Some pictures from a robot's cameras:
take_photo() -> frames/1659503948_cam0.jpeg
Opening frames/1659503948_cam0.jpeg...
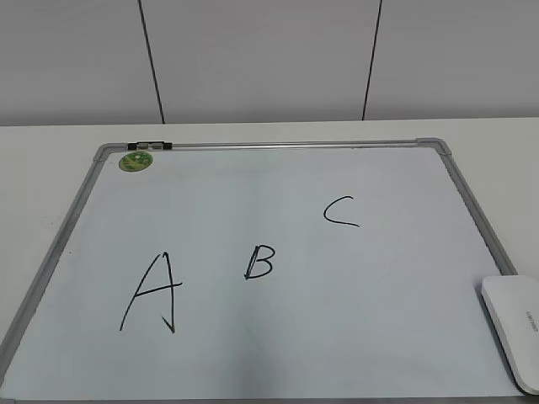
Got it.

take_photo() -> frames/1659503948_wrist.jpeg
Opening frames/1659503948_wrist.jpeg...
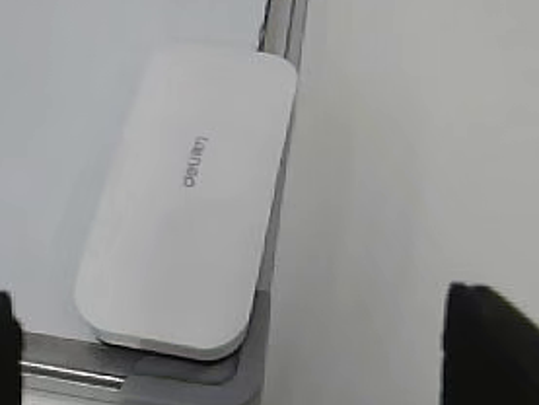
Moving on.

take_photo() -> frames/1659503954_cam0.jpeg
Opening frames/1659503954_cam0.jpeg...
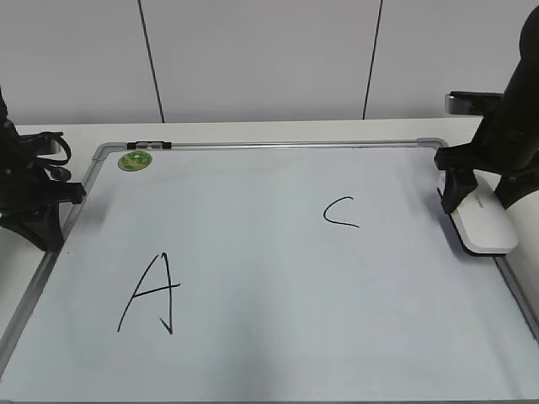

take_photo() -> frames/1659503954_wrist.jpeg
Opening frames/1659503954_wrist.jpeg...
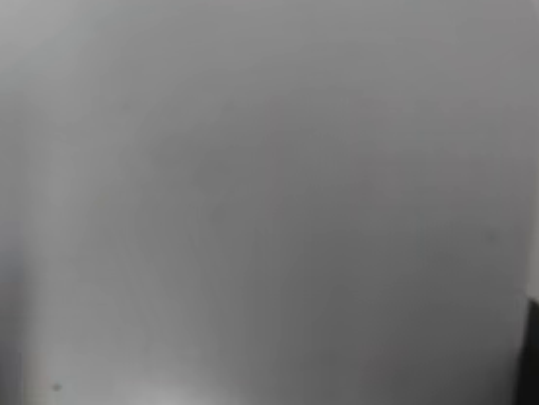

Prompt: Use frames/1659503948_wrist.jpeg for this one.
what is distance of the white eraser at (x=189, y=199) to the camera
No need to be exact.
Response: 13in

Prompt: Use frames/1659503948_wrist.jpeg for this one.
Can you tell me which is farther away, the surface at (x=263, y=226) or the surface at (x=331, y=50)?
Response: the surface at (x=331, y=50)

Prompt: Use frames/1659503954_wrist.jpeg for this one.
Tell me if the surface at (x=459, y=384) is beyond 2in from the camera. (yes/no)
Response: yes

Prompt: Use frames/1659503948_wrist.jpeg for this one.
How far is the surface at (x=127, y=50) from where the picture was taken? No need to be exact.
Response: 16in

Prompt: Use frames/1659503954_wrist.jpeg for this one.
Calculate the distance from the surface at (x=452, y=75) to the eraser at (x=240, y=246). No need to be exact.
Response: 1in

